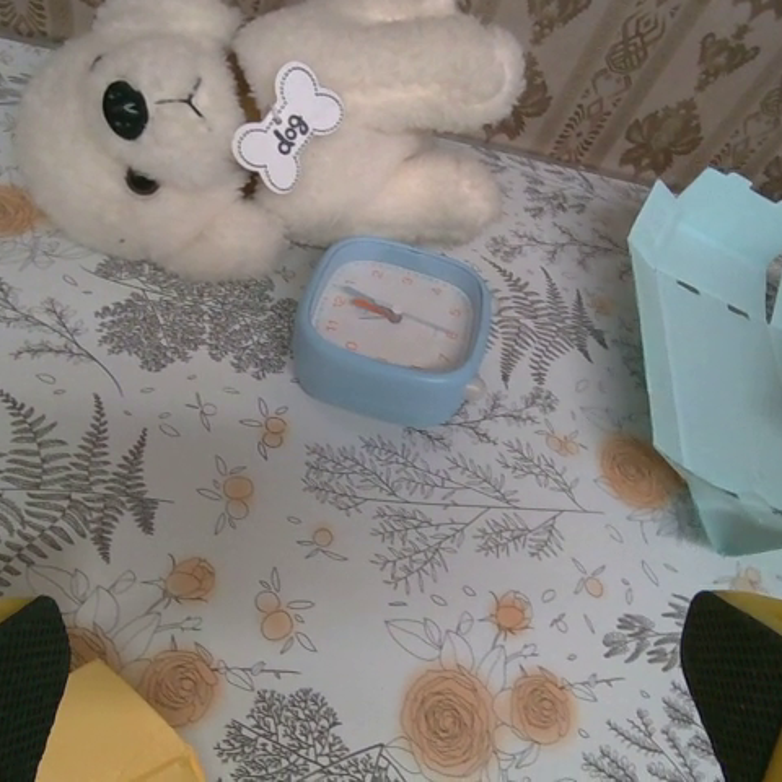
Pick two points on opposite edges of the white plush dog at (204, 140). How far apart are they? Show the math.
True size ≈ 19.9 cm
Opposite edges: (17, 140), (430, 140)
Apparent size = 430 - 17 = 413 px
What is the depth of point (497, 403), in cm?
34.8
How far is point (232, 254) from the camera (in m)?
0.312
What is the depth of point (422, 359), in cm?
30.3
